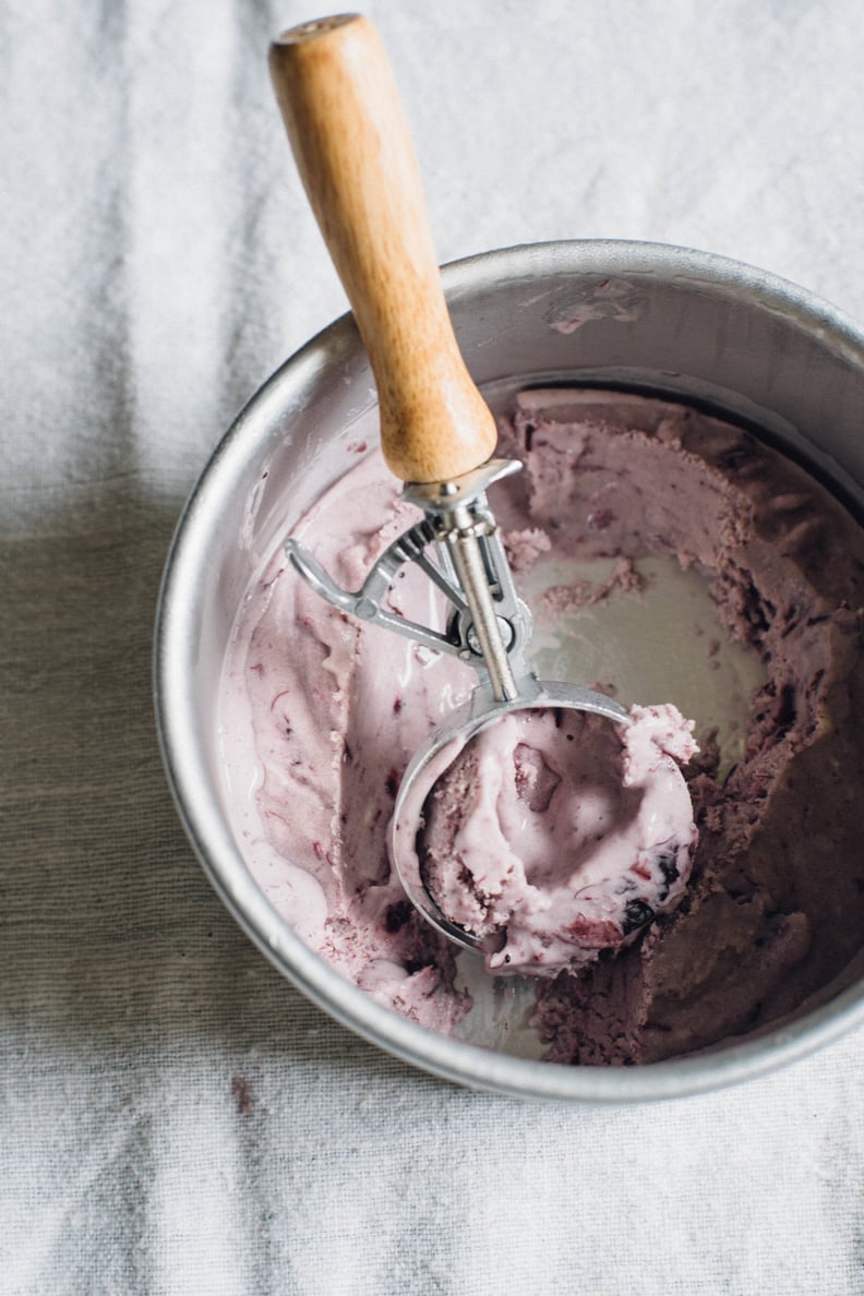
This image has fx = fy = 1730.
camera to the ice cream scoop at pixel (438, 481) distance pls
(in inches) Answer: About 14.2 inches.
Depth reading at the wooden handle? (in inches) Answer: Looks like 13.1 inches.
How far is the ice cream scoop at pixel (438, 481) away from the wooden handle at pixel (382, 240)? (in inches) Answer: Looks like 2.1 inches.
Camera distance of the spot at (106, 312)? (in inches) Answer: 19.7 inches or so.
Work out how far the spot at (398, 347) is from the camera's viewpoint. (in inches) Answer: Somewhere near 13.7 inches.
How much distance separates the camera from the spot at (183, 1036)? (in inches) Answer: I'd estimate 17.4 inches.
